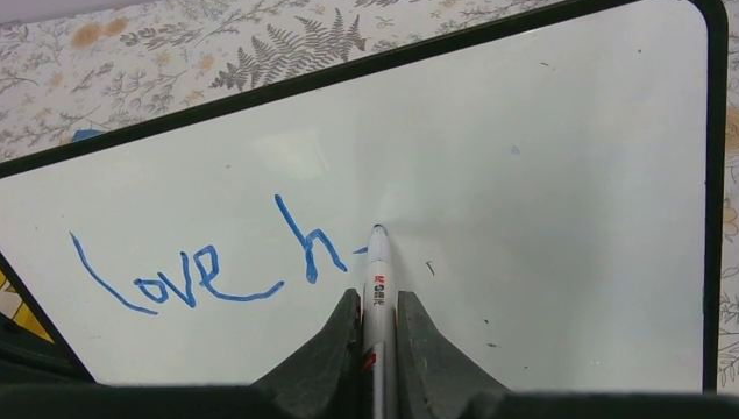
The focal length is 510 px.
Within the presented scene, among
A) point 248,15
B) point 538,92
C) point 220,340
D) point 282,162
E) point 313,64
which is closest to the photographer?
point 538,92

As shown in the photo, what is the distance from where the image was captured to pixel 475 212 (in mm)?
189

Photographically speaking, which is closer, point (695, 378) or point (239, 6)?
point (695, 378)

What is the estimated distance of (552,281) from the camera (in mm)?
197

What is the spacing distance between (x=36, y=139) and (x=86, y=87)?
0.074 m

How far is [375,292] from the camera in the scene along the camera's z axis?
0.461 feet

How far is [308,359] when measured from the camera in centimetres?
9.1

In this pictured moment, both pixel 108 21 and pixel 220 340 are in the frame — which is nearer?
pixel 220 340

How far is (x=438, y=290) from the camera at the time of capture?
20.6 centimetres

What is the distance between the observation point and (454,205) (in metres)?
0.189

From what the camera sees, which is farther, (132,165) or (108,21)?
(108,21)

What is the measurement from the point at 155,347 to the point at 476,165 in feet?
0.573

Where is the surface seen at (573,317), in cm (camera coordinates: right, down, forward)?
(8.4, 4.5, 20.3)

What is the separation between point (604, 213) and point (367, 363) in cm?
11.6

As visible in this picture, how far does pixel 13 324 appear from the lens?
0.271 m

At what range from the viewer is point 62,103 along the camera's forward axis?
21.77 inches

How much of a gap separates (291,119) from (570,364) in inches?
6.16

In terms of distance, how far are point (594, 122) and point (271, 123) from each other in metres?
0.112

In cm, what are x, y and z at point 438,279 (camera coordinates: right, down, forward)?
(2.8, 2.9, 20.4)

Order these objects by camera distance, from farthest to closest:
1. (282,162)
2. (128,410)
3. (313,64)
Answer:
(313,64) > (282,162) > (128,410)

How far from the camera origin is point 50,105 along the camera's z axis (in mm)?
557

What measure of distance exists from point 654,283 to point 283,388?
0.171 metres

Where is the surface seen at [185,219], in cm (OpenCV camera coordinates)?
(-7.5, 0.4, 20.8)
